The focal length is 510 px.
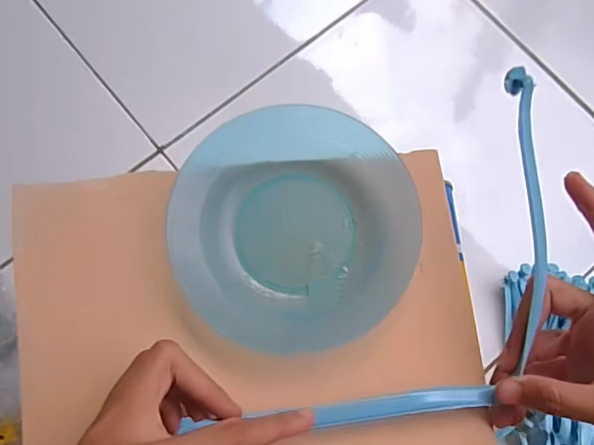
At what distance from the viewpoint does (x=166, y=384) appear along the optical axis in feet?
0.753

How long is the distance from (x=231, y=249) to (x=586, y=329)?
0.187 meters

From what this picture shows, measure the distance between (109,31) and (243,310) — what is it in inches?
25.34

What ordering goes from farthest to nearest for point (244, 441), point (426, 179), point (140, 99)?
point (140, 99)
point (426, 179)
point (244, 441)

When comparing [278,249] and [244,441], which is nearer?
[244,441]

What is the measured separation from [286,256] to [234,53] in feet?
2.155

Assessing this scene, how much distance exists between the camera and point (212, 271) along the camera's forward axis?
27.4 cm

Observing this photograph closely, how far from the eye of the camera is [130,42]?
0.795 m

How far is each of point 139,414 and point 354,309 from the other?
11.9 centimetres

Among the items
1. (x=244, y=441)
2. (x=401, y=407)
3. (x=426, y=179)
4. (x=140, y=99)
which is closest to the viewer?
(x=244, y=441)

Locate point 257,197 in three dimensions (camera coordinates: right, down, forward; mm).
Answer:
(-21, -14, 284)

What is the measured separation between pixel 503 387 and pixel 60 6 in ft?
2.445

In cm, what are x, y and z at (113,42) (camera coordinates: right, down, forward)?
(-26.9, -26.4, 78.2)

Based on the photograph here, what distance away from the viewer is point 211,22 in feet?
2.754

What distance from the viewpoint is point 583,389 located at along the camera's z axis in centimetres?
22.5

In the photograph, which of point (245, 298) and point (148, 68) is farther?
point (148, 68)

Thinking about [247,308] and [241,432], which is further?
[247,308]

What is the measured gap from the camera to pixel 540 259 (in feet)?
0.789

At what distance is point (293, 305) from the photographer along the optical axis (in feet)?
0.919

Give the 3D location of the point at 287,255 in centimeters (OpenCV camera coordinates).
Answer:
(-0.5, 1.8, 28.4)

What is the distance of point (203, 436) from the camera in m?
0.214

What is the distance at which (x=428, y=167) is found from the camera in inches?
11.67
